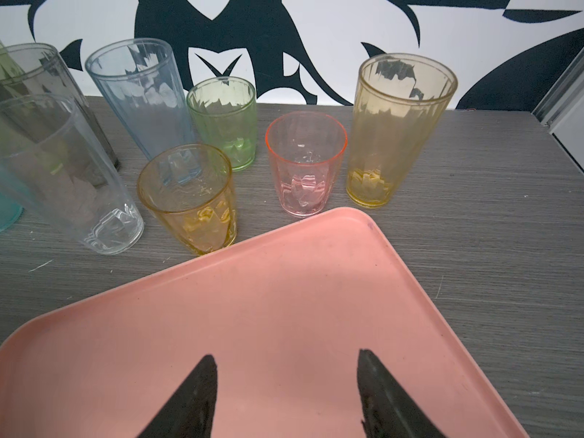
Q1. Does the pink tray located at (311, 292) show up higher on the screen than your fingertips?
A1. Yes

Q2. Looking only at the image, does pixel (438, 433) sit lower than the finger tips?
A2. Yes

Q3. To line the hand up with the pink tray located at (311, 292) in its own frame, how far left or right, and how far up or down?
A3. Right by 0.026 metres and down by 0.089 metres

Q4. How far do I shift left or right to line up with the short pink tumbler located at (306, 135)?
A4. Right by 0.025 metres

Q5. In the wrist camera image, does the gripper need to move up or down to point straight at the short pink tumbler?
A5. Up

